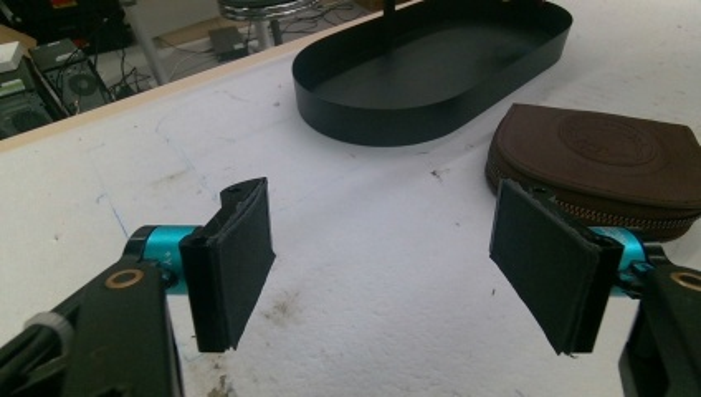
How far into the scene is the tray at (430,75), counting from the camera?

33.0 cm

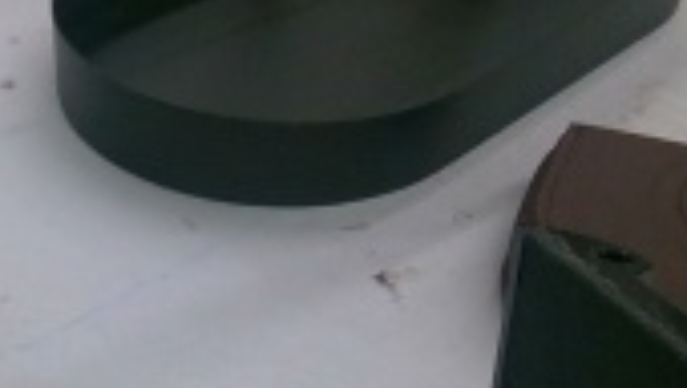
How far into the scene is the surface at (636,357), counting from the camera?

8.8 cm

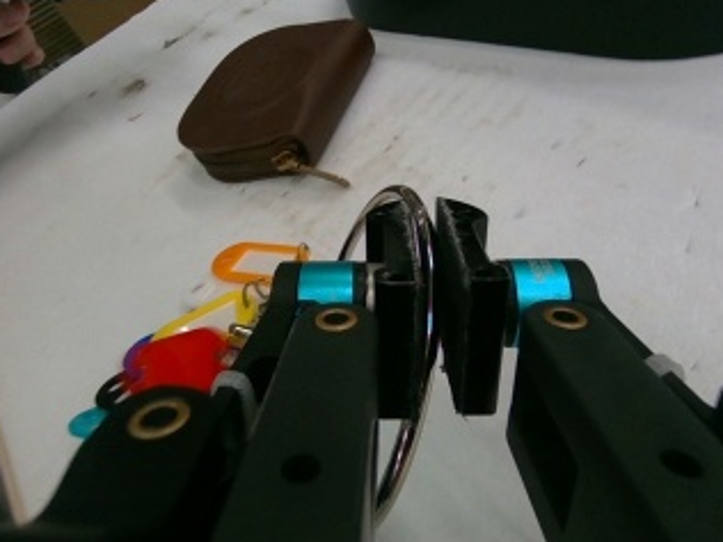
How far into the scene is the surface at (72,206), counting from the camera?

30.9 cm

